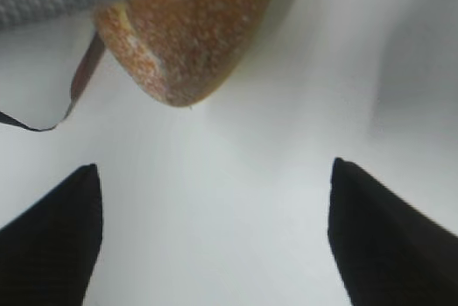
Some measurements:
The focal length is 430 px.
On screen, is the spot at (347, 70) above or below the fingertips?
above
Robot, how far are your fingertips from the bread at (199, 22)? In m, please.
0.048 metres
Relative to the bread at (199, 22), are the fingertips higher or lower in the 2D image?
lower
